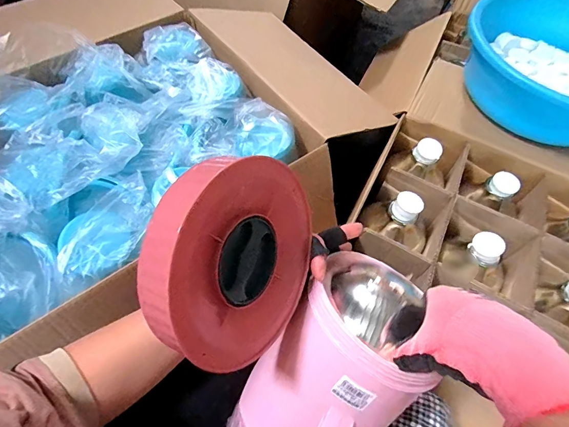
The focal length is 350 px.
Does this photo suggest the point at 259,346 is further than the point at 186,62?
No

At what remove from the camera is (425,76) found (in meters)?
0.785

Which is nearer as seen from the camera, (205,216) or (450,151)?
(205,216)

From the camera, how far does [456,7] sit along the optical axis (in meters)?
0.938

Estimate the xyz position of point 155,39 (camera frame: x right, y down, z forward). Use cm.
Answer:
(-26.8, -36.3, 71.1)

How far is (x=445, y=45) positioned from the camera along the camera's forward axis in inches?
34.35

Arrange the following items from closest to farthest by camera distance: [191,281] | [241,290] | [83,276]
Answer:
1. [191,281]
2. [241,290]
3. [83,276]

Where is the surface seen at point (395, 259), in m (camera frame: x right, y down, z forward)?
(0.190, 0.078, 0.610)

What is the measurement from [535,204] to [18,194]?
903 millimetres

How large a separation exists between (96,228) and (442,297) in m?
0.440

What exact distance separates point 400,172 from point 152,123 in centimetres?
45.8

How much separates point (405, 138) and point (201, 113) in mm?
418

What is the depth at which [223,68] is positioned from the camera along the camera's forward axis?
0.667 meters

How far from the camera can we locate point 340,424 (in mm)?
312

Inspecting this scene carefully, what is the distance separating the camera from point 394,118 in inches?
28.44

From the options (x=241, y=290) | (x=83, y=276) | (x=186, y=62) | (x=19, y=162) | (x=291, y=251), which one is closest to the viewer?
(x=241, y=290)

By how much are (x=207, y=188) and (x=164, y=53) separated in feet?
1.976

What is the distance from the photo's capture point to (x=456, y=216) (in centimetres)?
66.2

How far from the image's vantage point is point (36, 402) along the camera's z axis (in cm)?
25.9

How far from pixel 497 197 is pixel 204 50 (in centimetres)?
64.3

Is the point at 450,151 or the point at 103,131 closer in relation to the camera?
the point at 103,131

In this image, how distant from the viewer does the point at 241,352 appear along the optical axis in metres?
0.267

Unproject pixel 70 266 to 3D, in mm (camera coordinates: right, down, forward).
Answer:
(-289, 72, 465)
